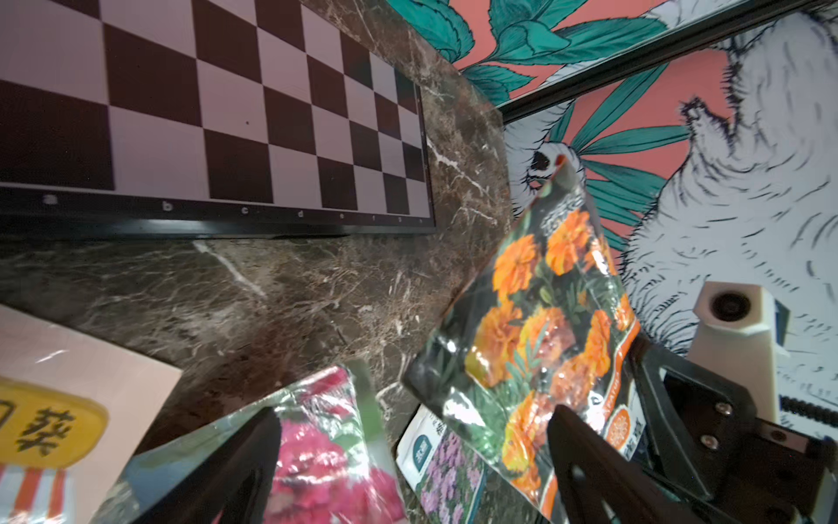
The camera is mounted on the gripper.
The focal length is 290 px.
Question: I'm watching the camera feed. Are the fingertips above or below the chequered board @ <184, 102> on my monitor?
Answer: below

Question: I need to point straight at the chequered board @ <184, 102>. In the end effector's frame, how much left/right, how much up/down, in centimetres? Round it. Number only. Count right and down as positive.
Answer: (-10, -9)

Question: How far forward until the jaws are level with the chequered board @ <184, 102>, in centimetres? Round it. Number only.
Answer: 9

